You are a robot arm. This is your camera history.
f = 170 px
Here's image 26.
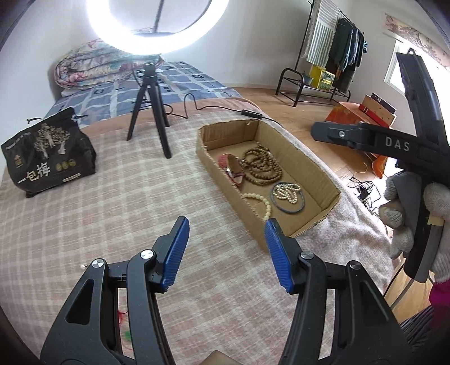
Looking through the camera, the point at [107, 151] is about 336 millimeters away.
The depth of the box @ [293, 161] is 347 millimeters.
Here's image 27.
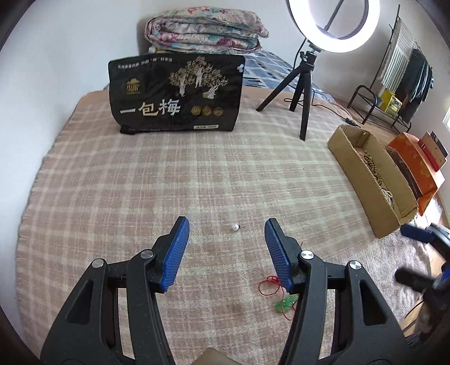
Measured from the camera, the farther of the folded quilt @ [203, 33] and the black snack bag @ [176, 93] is the folded quilt.
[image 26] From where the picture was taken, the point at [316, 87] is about 1716 millimeters away.
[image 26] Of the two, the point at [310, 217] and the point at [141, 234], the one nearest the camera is the point at [141, 234].
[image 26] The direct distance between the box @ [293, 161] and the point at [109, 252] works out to 375 millimeters.
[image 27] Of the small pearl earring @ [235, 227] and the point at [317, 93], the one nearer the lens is the small pearl earring @ [235, 227].
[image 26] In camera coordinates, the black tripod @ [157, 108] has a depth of 310 millimeters.
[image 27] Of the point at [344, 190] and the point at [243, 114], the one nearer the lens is the point at [344, 190].
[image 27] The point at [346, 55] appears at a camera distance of 1210 millimeters.
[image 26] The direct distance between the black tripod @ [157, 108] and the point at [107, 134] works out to 198 millimeters.
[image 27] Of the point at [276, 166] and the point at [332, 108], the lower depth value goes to the point at [276, 166].
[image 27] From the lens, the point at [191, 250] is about 188 millimeters away.
